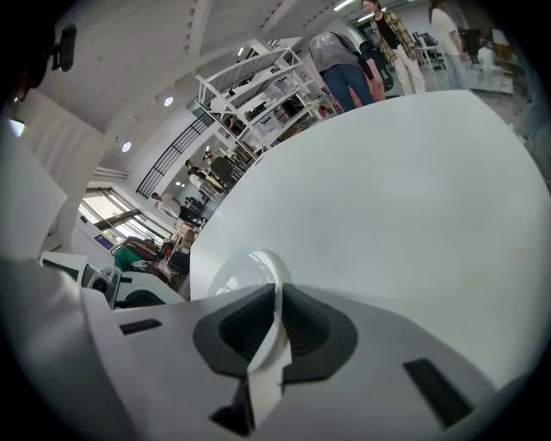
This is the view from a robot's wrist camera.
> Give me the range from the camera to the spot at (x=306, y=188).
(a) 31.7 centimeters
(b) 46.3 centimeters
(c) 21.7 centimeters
c
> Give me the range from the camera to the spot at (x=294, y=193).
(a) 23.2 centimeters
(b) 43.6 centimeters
a
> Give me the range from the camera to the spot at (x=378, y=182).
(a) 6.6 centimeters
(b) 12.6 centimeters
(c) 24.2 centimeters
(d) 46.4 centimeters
b
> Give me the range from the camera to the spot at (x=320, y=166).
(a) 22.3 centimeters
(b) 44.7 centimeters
a
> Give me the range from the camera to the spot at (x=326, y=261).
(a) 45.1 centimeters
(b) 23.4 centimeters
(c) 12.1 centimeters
c
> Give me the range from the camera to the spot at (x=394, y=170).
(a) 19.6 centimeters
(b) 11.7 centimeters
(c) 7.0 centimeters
b
